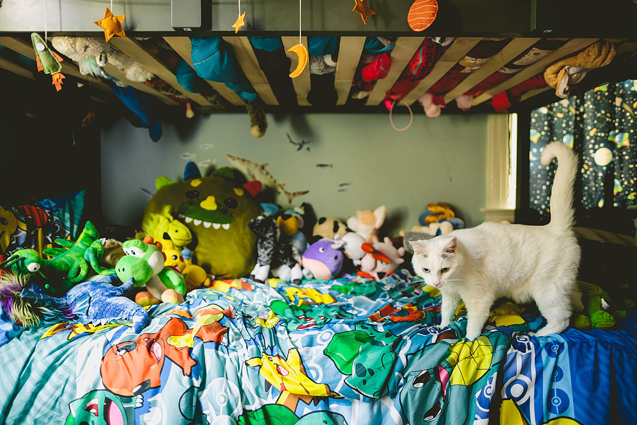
Prompt: How far does the felt rocket ornament extend at its longest, in cm? Answer in JSON.
Response: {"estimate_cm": 13.2}

Prompt: For my lab report, what is the width of the green monster plush at pixel column 212, row 218, in cm? Answer in JSON.
Response: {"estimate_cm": 42.7}

Prompt: In terms of distance to the camera, which is greater: the teal stuffed toy at pixel column 150, row 273 or the black and white cow plush at pixel column 273, row 252? Answer in JSON.
Response: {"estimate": "black and white cow plush"}

